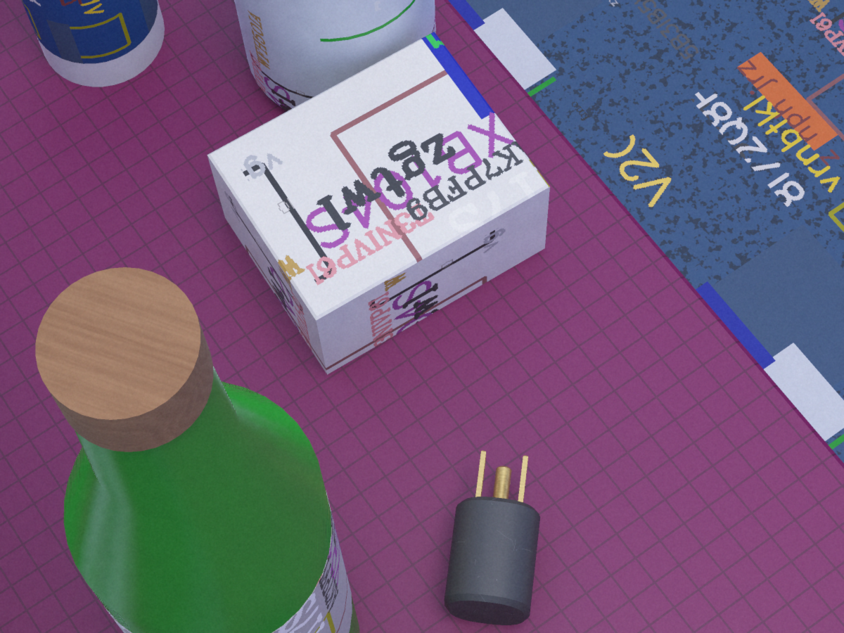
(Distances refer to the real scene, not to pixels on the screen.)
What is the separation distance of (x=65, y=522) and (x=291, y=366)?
0.173 m

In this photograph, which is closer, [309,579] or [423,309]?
[309,579]

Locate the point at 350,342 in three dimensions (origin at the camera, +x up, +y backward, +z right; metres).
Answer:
(-0.008, -0.550, -0.022)

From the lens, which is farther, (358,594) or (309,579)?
(358,594)

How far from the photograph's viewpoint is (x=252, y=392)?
40.5 centimetres

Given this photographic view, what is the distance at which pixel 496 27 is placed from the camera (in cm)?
137.5

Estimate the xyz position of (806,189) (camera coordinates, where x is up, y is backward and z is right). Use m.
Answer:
(0.095, -1.309, 0.288)

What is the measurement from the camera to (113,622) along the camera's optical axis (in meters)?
0.531

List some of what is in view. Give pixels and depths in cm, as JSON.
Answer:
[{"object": "box", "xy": [382, 200], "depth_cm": 53.7}, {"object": "bottle", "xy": [184, 473], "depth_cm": 34.2}]

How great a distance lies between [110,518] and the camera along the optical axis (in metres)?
0.366

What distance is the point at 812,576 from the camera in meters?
0.530

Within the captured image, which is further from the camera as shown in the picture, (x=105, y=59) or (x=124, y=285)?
(x=105, y=59)

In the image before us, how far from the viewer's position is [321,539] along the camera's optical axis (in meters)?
0.403

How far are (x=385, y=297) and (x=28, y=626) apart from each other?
0.484 feet

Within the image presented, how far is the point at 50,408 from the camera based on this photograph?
0.560 metres

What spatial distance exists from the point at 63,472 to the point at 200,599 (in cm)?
18.3

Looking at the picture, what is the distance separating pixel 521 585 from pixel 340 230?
12.0 cm

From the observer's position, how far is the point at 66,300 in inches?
12.57
